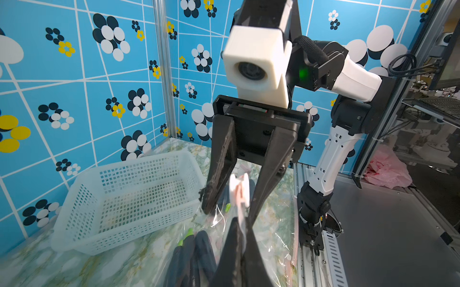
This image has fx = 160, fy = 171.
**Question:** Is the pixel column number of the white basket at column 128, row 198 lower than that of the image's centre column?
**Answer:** yes

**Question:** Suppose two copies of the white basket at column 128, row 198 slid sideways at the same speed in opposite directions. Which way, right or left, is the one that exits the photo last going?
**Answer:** right

